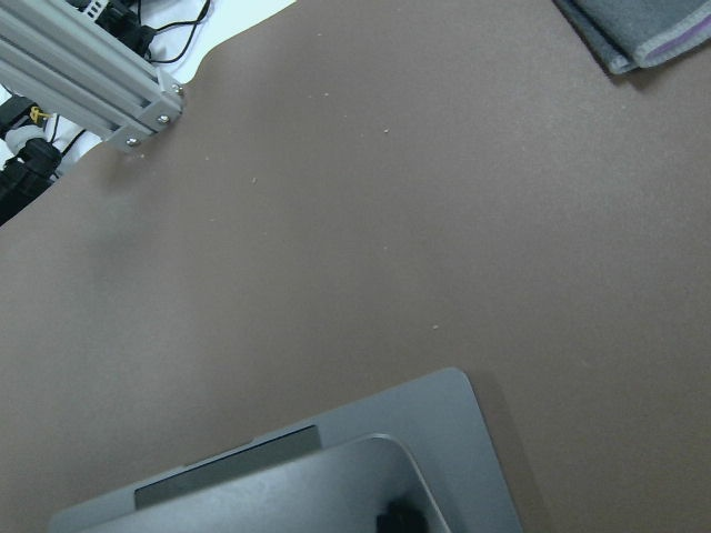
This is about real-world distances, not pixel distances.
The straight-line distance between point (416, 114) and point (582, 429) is 19 centimeters.
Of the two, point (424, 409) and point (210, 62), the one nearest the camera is point (424, 409).
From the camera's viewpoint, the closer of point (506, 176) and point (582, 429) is point (582, 429).
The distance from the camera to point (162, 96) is 38 centimeters.
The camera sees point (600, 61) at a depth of 26 centimeters.
